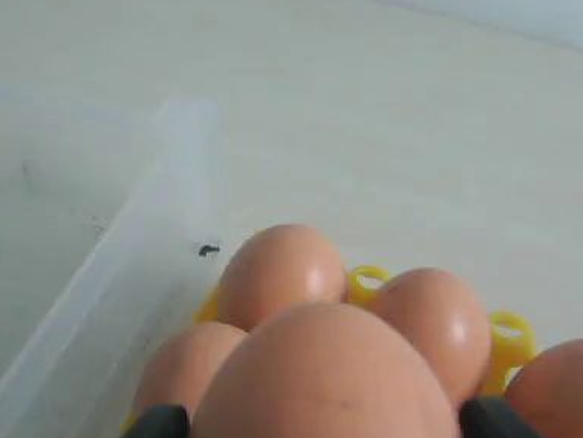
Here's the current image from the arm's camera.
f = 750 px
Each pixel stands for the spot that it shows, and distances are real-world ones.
Question: Can you estimate how far pixel column 545, row 89 is from pixel column 368, row 184?
Answer: 5.3 inches

Question: Please estimate how far pixel column 392, row 259 lies from pixel column 462, row 409.
Answer: 8.3 inches

Question: What's the length of the vector from pixel column 176, row 366 to pixel column 241, row 71?
Answer: 9.5 inches

Question: What is the depth value of pixel column 545, row 89?
Answer: 16.5 inches

